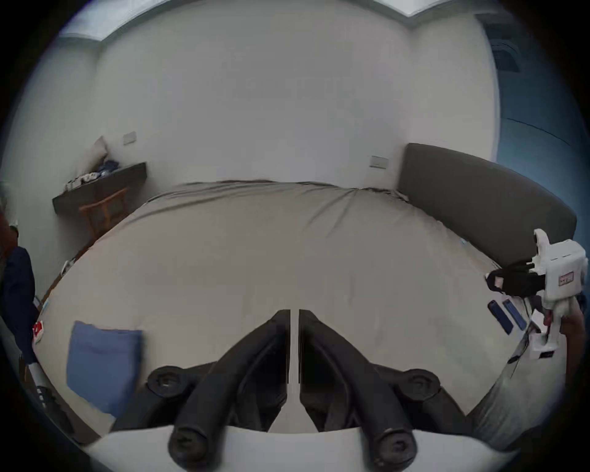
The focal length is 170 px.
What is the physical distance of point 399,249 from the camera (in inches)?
23.26

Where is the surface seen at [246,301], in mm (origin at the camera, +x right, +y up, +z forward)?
(-106, -143, 356)

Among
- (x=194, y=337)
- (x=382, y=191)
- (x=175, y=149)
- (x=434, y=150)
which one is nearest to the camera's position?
(x=194, y=337)

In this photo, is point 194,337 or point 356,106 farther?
point 356,106

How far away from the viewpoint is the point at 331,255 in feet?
1.754

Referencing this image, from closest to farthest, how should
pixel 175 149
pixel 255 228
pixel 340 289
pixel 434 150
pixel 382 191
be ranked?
pixel 340 289, pixel 255 228, pixel 434 150, pixel 175 149, pixel 382 191

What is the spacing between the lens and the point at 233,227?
0.638 metres

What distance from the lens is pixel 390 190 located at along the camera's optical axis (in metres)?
1.441

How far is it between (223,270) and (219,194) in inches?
27.24

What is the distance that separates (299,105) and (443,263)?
129.5cm

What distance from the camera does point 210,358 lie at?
0.766 feet

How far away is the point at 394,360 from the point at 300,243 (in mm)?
434

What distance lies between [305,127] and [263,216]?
2.759 ft

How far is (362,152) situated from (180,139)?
4.792 feet

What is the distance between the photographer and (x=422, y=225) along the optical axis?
0.823 meters

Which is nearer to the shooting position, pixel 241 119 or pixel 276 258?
pixel 276 258

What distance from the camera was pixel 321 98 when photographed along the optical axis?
1.016 metres

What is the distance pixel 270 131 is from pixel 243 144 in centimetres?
21.5

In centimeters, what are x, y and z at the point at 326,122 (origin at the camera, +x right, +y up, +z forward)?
(23.6, 85.5, 112.0)

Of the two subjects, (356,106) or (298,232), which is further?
(356,106)

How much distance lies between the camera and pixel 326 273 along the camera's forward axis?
0.460m

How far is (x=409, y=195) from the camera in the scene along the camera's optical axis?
4.139ft

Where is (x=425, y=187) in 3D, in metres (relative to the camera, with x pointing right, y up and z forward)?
(1.001, 0.382, 1.074)
